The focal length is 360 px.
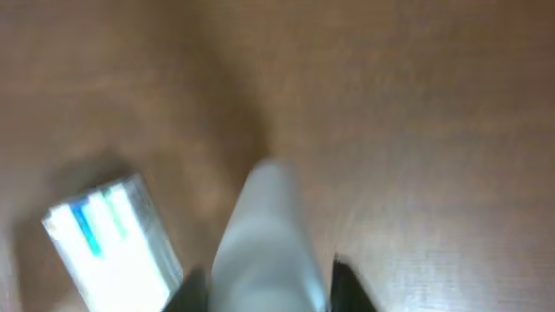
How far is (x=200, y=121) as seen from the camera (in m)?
0.21

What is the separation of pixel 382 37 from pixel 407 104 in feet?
0.13

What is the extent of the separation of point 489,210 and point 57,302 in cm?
29.3

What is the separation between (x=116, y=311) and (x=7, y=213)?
0.10 metres

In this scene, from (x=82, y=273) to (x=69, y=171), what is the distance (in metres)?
0.07

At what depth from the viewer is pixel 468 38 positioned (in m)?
0.20

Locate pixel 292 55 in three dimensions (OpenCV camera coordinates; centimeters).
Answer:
(0.8, -5.7, 20.2)

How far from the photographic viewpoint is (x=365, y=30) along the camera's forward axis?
0.20m

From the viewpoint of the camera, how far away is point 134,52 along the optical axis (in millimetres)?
203

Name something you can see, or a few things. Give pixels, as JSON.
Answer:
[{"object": "tube", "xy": [264, 234]}]

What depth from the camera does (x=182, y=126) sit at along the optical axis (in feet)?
0.69

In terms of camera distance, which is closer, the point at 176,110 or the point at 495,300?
the point at 176,110

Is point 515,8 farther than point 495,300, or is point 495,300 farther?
point 495,300

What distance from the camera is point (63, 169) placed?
21.9 cm

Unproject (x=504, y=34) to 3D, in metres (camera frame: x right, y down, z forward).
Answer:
(0.121, -0.065, 0.198)

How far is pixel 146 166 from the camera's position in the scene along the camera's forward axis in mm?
218

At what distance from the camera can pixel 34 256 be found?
9.18 inches
